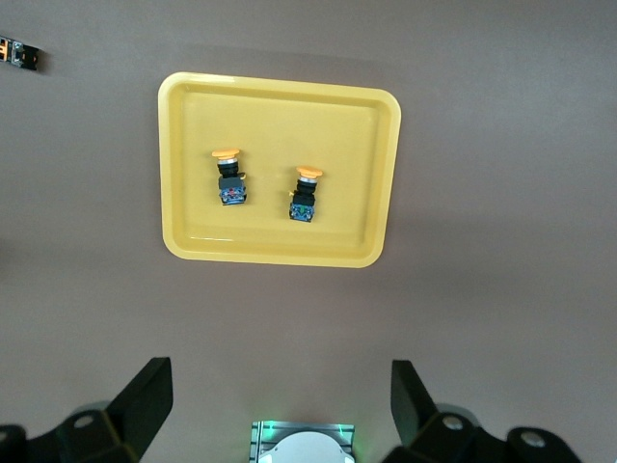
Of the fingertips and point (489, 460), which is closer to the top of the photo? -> the fingertips
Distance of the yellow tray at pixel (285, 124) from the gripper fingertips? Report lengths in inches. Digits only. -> 17.2
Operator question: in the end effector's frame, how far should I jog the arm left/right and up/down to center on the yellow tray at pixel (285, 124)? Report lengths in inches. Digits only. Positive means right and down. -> -0.9, -6.8
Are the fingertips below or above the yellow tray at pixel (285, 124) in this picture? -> below
